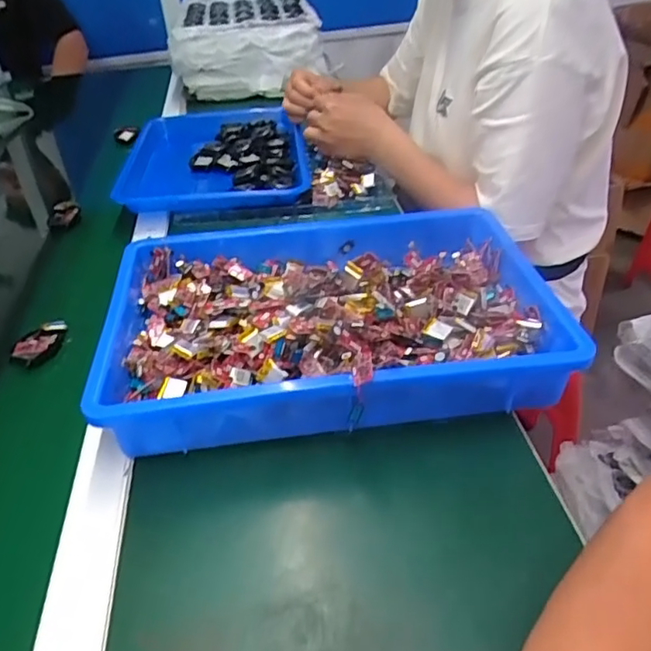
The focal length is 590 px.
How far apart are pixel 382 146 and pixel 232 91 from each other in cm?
49.5

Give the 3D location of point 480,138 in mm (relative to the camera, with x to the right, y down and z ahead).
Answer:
(182, -220, 695)

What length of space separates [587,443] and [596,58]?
48.3 cm

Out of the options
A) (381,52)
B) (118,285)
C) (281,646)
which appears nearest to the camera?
(281,646)

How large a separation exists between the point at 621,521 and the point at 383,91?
2.767 feet

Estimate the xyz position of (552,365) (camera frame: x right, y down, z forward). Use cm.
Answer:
(16.4, 2.9, 42.7)

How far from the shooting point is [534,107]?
0.634 m

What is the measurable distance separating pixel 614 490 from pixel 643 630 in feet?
1.604

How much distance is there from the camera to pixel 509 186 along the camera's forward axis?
662mm

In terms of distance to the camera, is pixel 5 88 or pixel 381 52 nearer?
pixel 5 88

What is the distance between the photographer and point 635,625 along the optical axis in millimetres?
289

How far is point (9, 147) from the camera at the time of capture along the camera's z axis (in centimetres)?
141.3

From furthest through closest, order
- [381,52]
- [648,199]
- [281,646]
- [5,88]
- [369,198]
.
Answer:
1. [381,52]
2. [648,199]
3. [5,88]
4. [369,198]
5. [281,646]

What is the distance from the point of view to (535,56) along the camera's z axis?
0.618 metres

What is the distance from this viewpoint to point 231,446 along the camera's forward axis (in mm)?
451

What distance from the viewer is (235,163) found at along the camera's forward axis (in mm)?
821

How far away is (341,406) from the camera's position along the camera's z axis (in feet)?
1.412

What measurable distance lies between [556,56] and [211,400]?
0.508 meters

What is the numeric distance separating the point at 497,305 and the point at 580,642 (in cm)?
29.6

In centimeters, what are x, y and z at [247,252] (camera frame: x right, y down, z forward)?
(-8.1, -7.6, 61.3)

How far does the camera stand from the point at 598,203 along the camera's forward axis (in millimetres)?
796

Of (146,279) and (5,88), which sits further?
(5,88)

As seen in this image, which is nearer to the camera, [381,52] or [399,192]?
[399,192]
